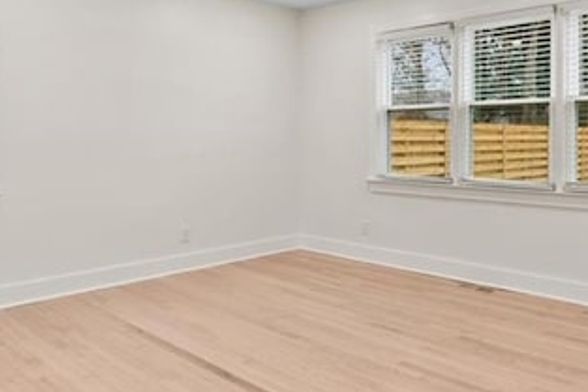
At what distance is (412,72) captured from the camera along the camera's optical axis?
16.4 ft

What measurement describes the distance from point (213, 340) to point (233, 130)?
2.53 metres

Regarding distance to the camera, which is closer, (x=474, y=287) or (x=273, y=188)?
(x=474, y=287)

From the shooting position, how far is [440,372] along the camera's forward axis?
113 inches

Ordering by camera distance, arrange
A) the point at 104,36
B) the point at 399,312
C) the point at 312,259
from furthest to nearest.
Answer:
the point at 312,259 → the point at 104,36 → the point at 399,312

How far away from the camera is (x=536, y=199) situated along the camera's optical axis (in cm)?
411

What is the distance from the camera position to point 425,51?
4869 mm

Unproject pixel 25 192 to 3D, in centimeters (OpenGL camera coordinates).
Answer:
(-189, 5, -427)

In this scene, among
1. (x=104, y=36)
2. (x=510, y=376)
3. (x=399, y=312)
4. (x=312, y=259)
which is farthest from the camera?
(x=312, y=259)

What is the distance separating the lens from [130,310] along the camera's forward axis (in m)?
4.06

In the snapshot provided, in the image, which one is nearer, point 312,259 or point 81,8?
point 81,8

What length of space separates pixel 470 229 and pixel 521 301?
0.76 meters

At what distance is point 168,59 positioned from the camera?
16.2 ft

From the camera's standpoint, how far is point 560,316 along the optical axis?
12.0ft

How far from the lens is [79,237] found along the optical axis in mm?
4561

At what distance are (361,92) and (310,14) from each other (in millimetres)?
1131

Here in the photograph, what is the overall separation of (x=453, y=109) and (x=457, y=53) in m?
0.48

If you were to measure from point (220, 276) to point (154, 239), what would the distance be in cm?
64

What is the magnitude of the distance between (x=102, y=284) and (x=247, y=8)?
282 centimetres

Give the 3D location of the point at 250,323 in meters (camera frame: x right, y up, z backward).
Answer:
(-0.25, -0.79, -3.71)

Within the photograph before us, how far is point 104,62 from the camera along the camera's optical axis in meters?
4.56

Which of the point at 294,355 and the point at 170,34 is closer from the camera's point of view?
the point at 294,355

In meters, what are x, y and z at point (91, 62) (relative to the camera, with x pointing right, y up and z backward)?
(-1.55, 1.05, -4.49)
